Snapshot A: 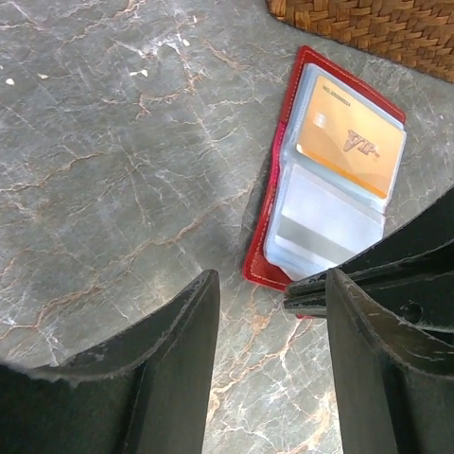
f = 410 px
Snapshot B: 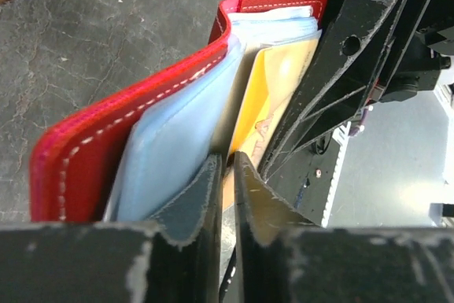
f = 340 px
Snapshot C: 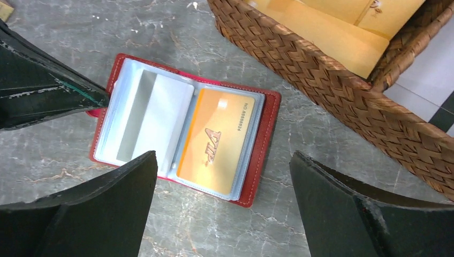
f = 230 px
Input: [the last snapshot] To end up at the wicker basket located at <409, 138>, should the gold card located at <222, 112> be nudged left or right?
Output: Right.
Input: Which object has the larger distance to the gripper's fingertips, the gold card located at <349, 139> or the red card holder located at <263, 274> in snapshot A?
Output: The gold card.
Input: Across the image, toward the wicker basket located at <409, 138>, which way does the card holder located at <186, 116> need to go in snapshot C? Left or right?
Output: Right.
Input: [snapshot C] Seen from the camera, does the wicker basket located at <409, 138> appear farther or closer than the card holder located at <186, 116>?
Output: Closer.
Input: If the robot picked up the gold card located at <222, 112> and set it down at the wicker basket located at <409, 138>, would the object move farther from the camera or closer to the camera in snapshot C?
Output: Closer.
